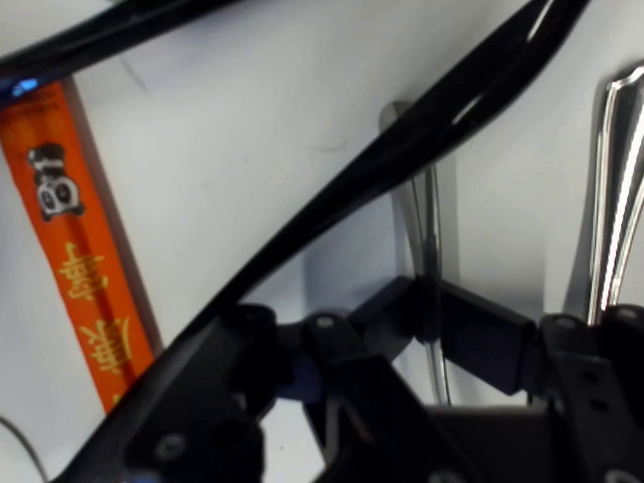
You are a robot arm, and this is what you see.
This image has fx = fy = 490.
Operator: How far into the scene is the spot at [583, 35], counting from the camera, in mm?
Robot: The spot at [583, 35] sits about 146 mm away.
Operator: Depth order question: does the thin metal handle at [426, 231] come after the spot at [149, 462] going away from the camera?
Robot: Yes
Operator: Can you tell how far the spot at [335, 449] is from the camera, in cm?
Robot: The depth is 10.3 cm.
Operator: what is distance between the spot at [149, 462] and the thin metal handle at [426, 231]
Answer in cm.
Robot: Looks like 10.8 cm.
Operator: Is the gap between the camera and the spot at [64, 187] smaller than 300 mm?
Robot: Yes
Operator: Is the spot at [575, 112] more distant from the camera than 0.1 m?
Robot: Yes
